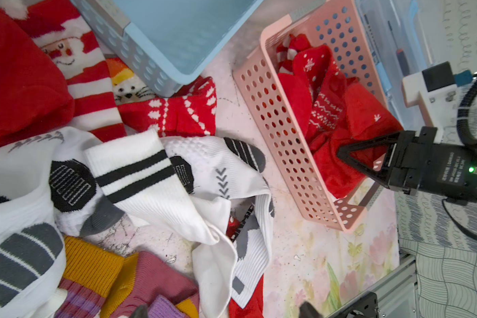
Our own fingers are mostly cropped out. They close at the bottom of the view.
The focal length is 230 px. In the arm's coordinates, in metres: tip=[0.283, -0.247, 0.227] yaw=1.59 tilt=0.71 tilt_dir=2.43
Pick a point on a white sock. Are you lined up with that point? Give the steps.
White sock: at (216, 172)
Spot straight below the gripper: (138, 238)
Gap right in the image ≈ 0.087 m
Gap up in the image ≈ 0.075 m
Image right, in the arm's axes = (cos(yaw), sin(yaw)) = (cos(1.59), sin(1.59)) = (-0.019, 1.000)
Image up, in the arm's axes = (-sin(yaw), cos(yaw)) = (-1.000, -0.019)
Move = gap right × image right + gap up × image up = 0.087 × (-0.019, 1.000) + 0.075 × (-1.000, -0.019) = (-0.077, 0.086) m
Target = tip + move = (0.283, -0.247) + (-0.077, 0.086) = (0.206, -0.161) m
Length of the move = √((-0.077)² + 0.086²) = 0.115 m
Lined up (within 0.02 m)? 0.115 ≥ 0.02, so no
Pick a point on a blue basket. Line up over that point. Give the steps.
Blue basket: at (166, 30)
Spot straight below the gripper: (138, 238)
Gap right in the image ≈ 0.029 m
Gap up in the image ≈ 0.241 m
Image right, in the arm's axes = (cos(yaw), sin(yaw)) = (cos(1.59), sin(1.59)) = (-0.019, 1.000)
Image up, in the arm's axes = (-sin(yaw), cos(yaw)) = (-1.000, -0.019)
Move = gap right × image right + gap up × image up = 0.029 × (-0.019, 1.000) + 0.241 × (-1.000, -0.019) = (-0.242, 0.024) m
Target = tip + move = (0.283, -0.247) + (-0.242, 0.024) = (0.041, -0.223) m
Length of the move = √((-0.242)² + 0.024²) = 0.243 m
Lined up to begin with (within 0.02 m)? 0.243 ≥ 0.02, so no
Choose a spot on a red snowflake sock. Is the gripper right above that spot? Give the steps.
Red snowflake sock: at (182, 114)
Spot straight below the gripper: (138, 238)
Gap right in the image ≈ 0.046 m
Gap up in the image ≈ 0.141 m
Image right, in the arm's axes = (cos(yaw), sin(yaw)) = (cos(1.59), sin(1.59)) = (-0.019, 1.000)
Image up, in the arm's axes = (-sin(yaw), cos(yaw)) = (-1.000, -0.019)
Move = gap right × image right + gap up × image up = 0.046 × (-0.019, 1.000) + 0.141 × (-1.000, -0.019) = (-0.142, 0.043) m
Target = tip + move = (0.283, -0.247) + (-0.142, 0.043) = (0.141, -0.204) m
Length of the move = √((-0.142)² + 0.043²) = 0.148 m
Lined up (within 0.02 m)? 0.148 ≥ 0.02, so no
